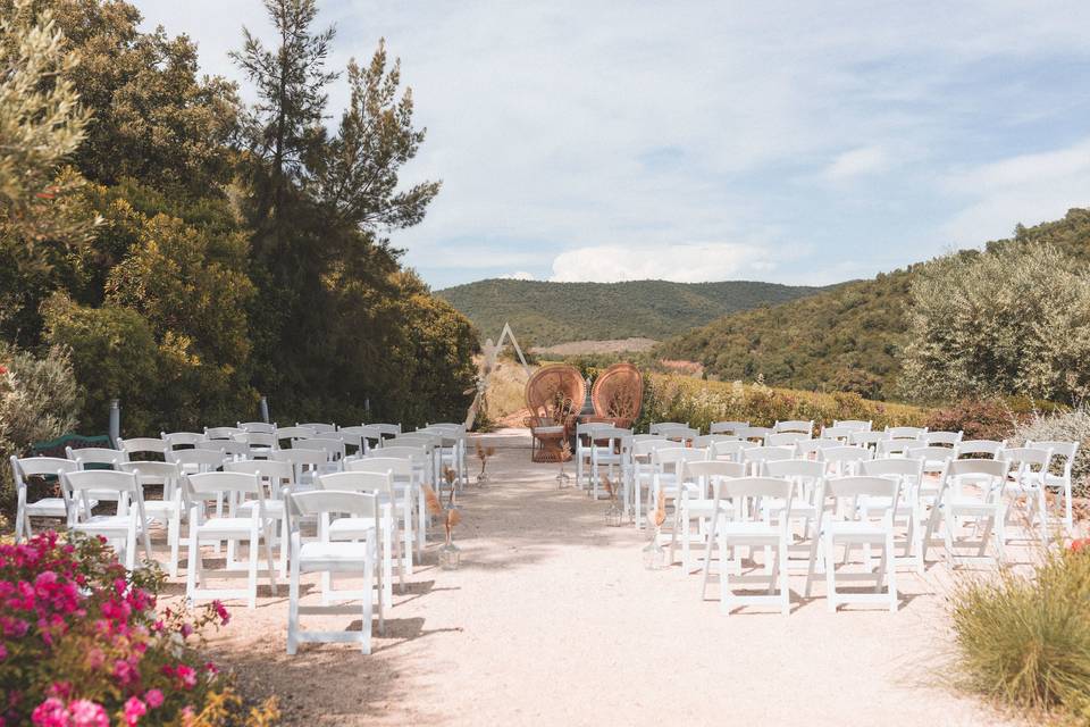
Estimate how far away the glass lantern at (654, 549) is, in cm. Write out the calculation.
Opposite edges: (654, 529), (658, 569)
Physical span ≈ 33.8 cm
Span in the image = √((658 - 654)² + (569 - 529)²) = 40 px
Focal length ≈ 870 px
Depth = focal length · physical span / span in the image = 870 · 33.8 / 40 = 735.1 cm
